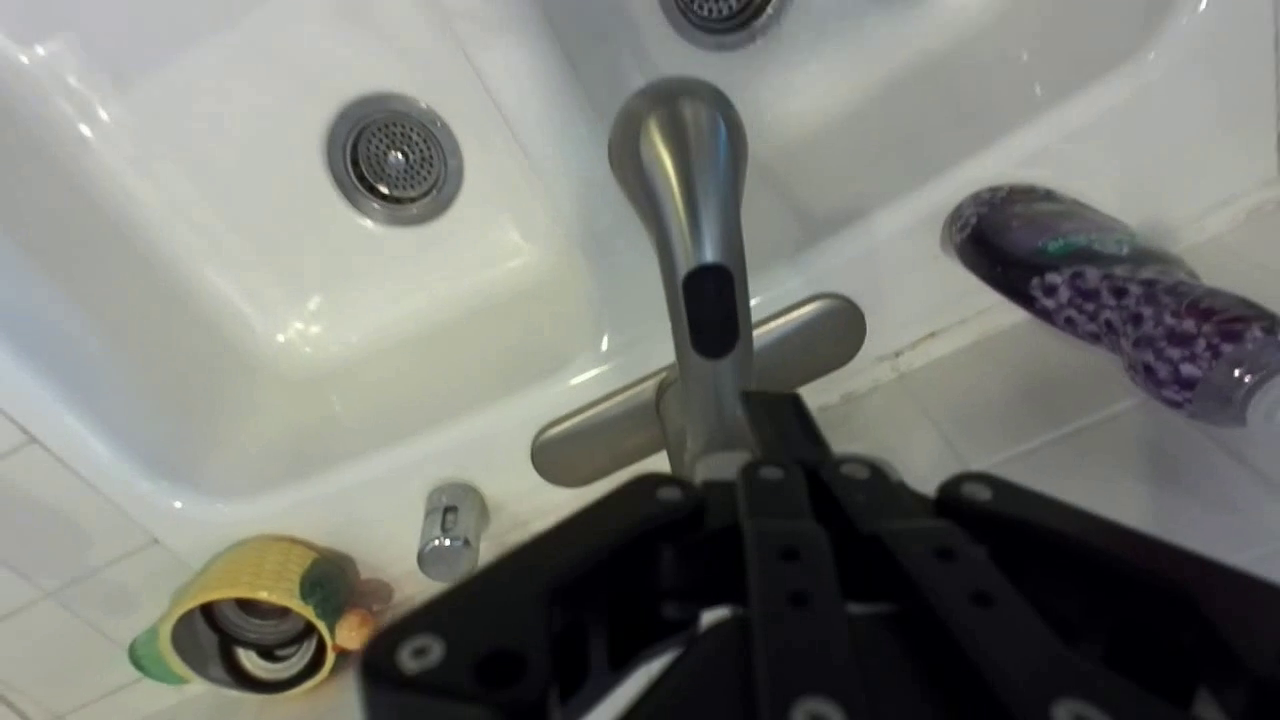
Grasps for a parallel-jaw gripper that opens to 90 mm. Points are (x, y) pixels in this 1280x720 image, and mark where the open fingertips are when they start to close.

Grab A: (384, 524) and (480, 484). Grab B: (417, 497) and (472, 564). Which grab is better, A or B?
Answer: B

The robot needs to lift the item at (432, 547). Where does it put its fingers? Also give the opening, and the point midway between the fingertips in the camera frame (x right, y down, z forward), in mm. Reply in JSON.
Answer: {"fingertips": [[409, 522], [495, 538]], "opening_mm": 63, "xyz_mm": [-139, 124, 538]}

